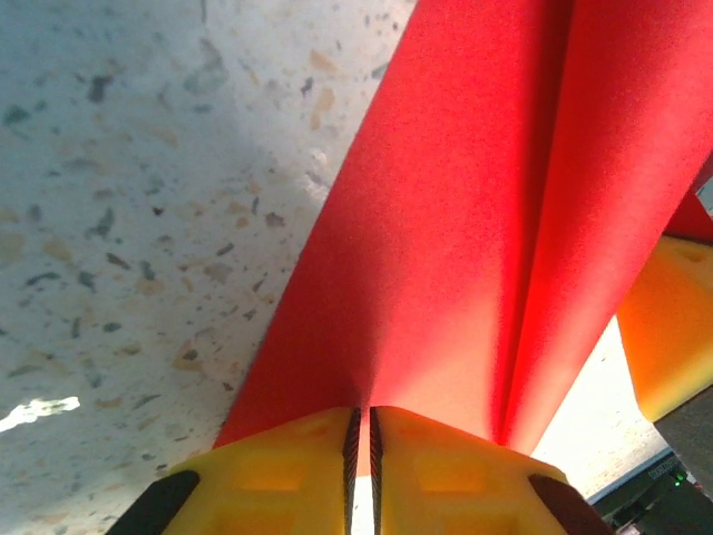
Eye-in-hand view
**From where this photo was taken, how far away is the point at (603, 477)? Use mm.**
Approximately 284 mm

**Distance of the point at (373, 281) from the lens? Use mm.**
Approximately 72 mm

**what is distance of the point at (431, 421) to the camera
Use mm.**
Approximately 79 mm

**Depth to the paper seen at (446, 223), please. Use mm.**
Approximately 72 mm

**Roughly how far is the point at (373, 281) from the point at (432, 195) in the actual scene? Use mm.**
Approximately 17 mm

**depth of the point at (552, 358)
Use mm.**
Approximately 99 mm

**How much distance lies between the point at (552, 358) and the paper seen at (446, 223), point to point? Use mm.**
Approximately 49 mm

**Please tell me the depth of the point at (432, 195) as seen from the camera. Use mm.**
Approximately 67 mm

